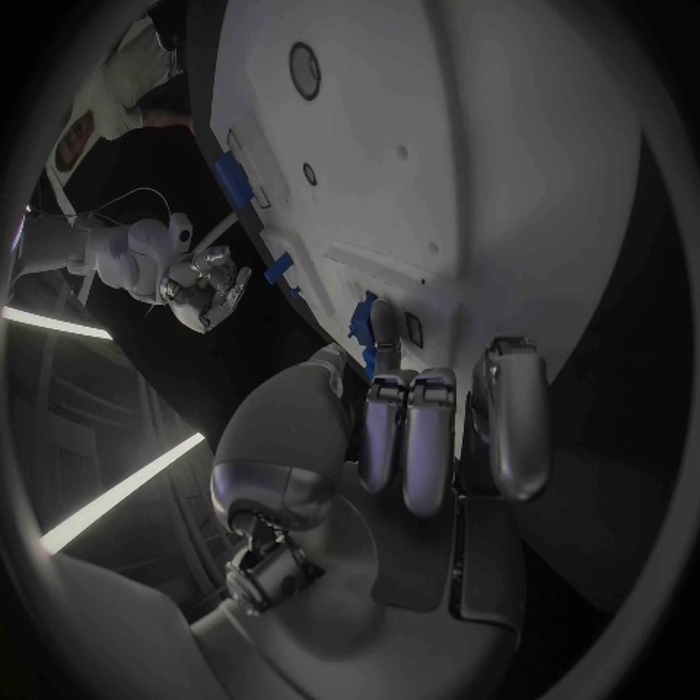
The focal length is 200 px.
point (448, 299) distance from lens: 3 in
point (379, 161) distance from lens: 2 in
point (190, 258) distance from lens: 9 in
